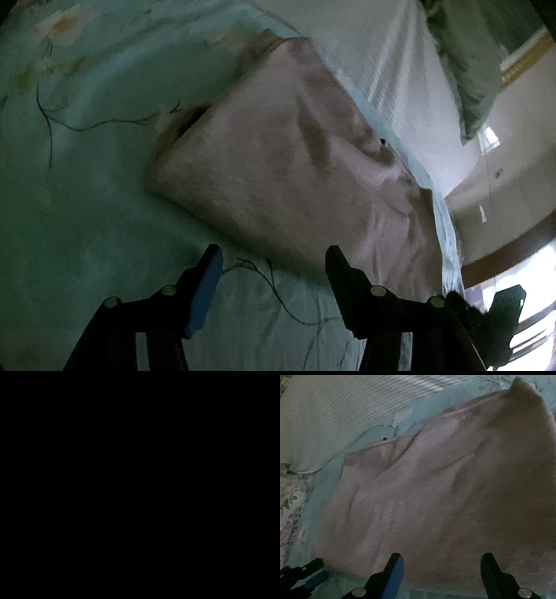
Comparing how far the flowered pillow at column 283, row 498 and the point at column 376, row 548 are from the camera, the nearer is the point at column 376, row 548.
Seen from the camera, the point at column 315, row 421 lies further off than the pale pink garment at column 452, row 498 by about 0.308 m.
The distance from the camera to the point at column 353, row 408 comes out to 0.497 m.
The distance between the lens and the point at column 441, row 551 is 0.180 m.
